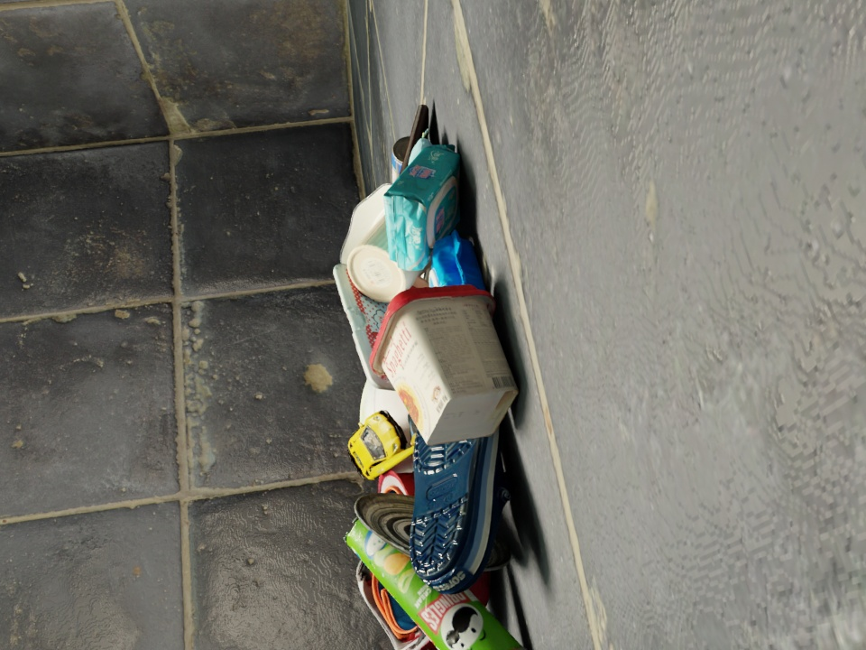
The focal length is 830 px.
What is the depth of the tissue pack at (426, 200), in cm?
91.7
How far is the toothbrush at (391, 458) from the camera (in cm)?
100.2
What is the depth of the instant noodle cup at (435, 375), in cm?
79.2
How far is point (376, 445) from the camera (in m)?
1.09
